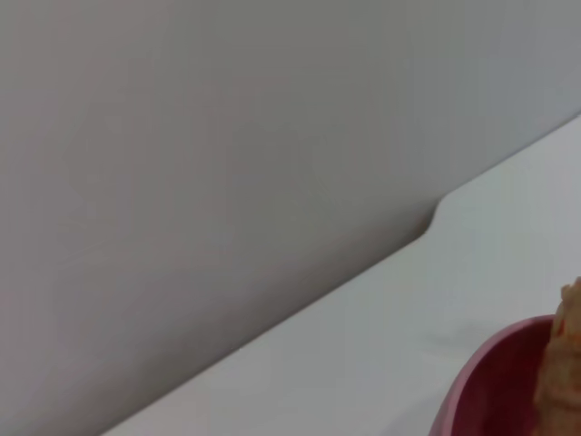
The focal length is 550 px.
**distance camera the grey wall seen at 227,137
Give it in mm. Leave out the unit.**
319

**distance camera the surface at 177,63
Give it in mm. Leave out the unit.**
280

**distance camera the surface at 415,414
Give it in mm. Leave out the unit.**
329

